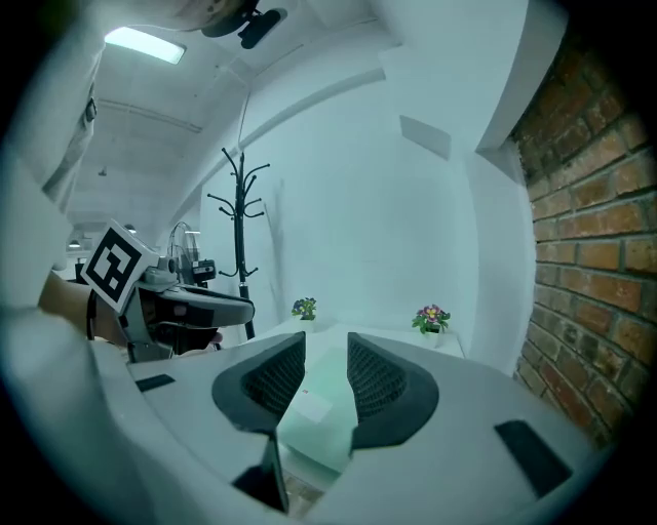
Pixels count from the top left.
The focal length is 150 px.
**Which is farther out, the spot at [242, 350] or the spot at [259, 273]? Reply in plain English.**
Out of the spot at [242, 350] and the spot at [259, 273], the one further from the camera is the spot at [259, 273].

**depth from camera for the spot at [232, 246]
Report lengths in cm. Round it. Reply in plain English.**
The spot at [232, 246] appears at a camera distance of 119 centimeters.

**Which one is less deep in the scene, the spot at [415, 170] or the spot at [226, 268]? Reply in plain English.**
For the spot at [415, 170] versus the spot at [226, 268], closer to the camera is the spot at [415, 170].

**Guess how far the spot at [249, 233] is from the lens. Report lengths in cm. Round it. Reply in plain English.**
The spot at [249, 233] appears at a camera distance of 107 centimeters.

**Find the depth of the spot at [196, 275]. Report lengths in cm. Round it. Reply in plain English.**
The photo places the spot at [196, 275] at a depth of 99 centimeters.

**Can you estimate how far the spot at [242, 350] is from the spot at [226, 268] in cm? Round it. Reply in plain English.**
As the crow flies, the spot at [226, 268] to the spot at [242, 350] is 148 centimeters.

